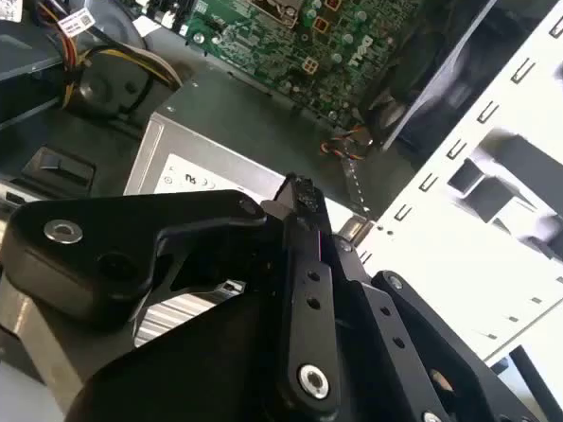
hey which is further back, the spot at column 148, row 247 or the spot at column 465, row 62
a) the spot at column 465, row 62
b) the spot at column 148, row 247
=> a)
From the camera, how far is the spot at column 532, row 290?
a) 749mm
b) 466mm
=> b)
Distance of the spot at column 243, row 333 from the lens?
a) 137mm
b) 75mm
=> b)
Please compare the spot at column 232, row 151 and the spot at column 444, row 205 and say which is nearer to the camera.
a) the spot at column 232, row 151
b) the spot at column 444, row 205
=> a)
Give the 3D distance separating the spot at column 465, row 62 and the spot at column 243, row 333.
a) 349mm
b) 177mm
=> b)
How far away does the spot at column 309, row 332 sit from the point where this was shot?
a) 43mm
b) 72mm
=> b)
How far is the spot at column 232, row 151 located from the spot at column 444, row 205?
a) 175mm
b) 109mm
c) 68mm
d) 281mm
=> d)
